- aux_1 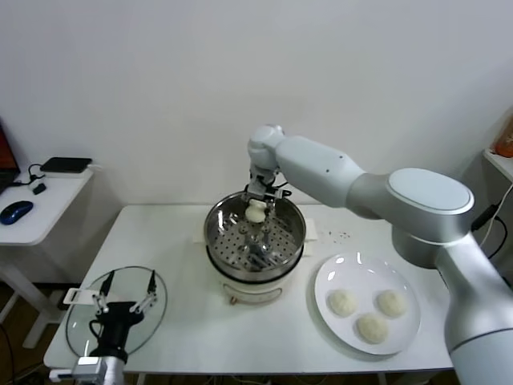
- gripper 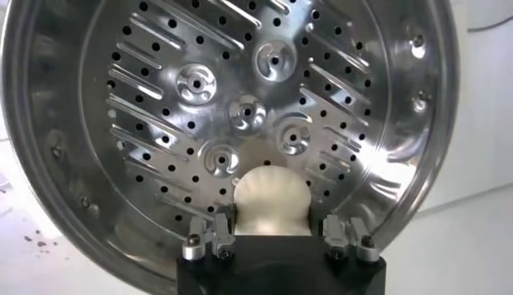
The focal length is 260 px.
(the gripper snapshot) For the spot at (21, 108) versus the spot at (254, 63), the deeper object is the spot at (254, 63).
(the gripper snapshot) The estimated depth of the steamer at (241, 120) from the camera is 24.2 centimeters.
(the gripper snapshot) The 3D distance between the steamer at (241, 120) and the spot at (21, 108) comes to 15.3 centimeters.
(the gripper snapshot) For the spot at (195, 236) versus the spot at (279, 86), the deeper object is the spot at (279, 86).
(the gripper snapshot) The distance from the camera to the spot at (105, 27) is 20.2 centimeters.
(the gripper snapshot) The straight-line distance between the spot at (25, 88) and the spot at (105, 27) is 7.7 centimeters.
